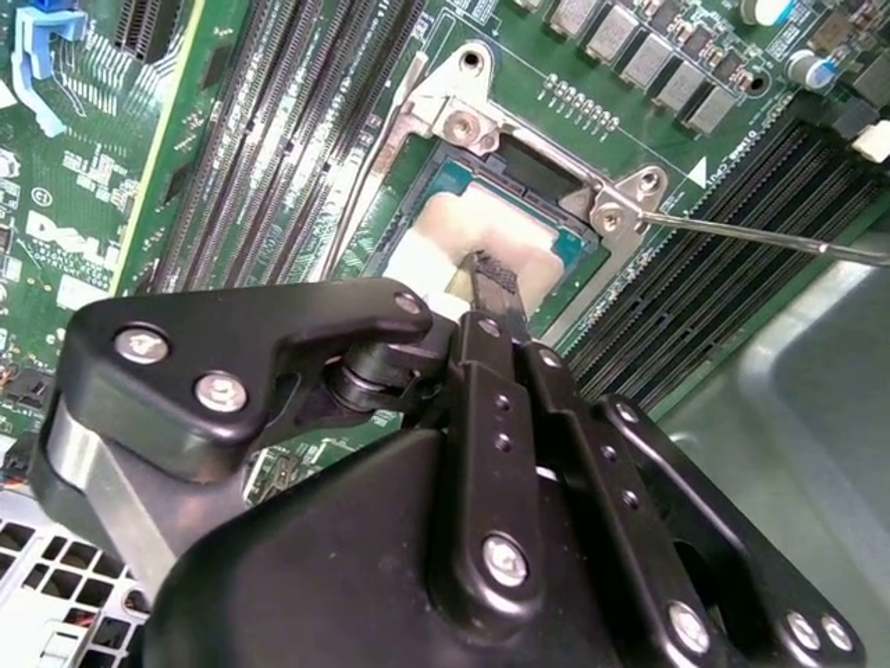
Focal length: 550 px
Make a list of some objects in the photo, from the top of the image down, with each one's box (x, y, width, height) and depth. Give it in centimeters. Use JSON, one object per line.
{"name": "green motherboard", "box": [0, 0, 890, 438], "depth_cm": 14.0}
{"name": "blue plastic clip", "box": [11, 7, 77, 131], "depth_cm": 11.5}

